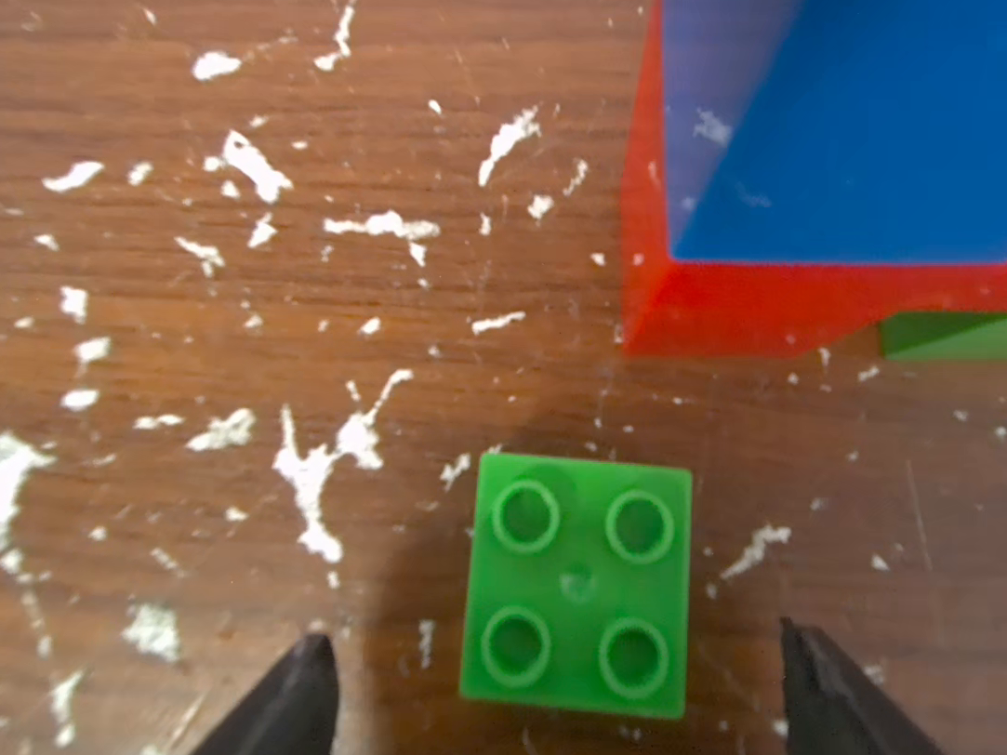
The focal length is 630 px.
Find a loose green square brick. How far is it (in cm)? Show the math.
Pixel: (574, 587)
Opposite edges: (468, 576), (689, 595)
Apparent size = sqrt((689 - 468)**2 + (595 - 576)**2) = 222 px
Actual size ~ 3.1 cm
Depth = focal length * actual size / apparent size = 630 * 3.1 / 222 = 8.8 cm
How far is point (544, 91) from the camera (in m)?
0.126
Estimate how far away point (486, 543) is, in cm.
9.0
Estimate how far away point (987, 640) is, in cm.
10.3
